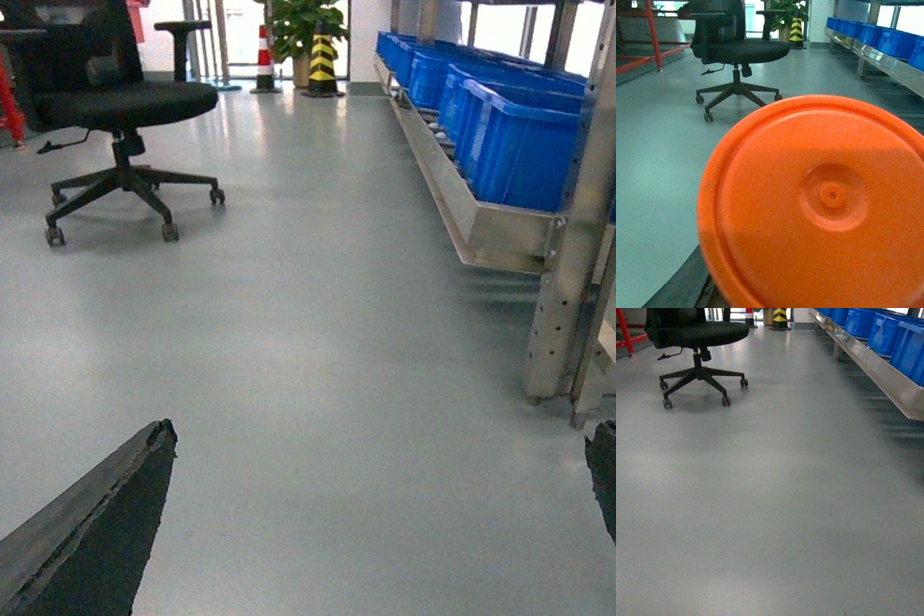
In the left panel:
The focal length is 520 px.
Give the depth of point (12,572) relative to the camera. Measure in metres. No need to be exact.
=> About 0.07 m from the camera.
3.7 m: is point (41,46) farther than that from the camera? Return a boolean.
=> False
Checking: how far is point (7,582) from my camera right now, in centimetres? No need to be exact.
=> About 7 cm.
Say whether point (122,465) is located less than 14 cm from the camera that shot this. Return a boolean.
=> True
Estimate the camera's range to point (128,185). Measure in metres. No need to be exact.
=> Maybe 1.83 m.
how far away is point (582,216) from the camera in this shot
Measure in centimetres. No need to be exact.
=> It's 75 cm away.
